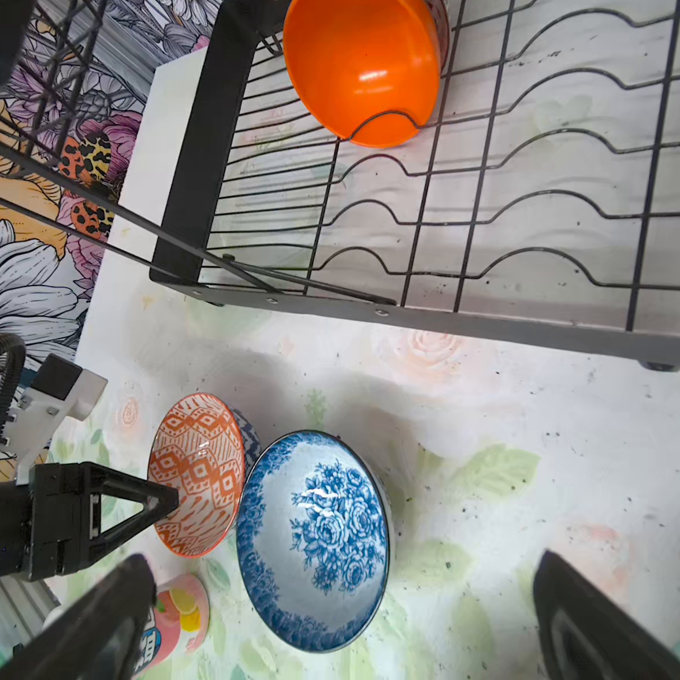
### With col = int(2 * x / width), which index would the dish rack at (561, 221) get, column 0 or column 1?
column 1

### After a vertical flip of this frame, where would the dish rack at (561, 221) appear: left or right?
right

